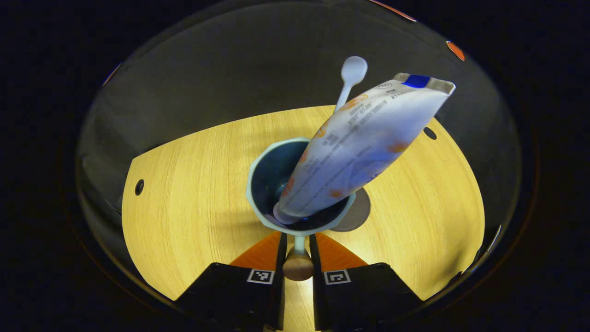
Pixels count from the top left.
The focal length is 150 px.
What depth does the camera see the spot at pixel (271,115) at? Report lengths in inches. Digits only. 12.8
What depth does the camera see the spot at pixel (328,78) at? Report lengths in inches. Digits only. 9.7
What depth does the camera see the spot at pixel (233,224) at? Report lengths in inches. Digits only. 8.3
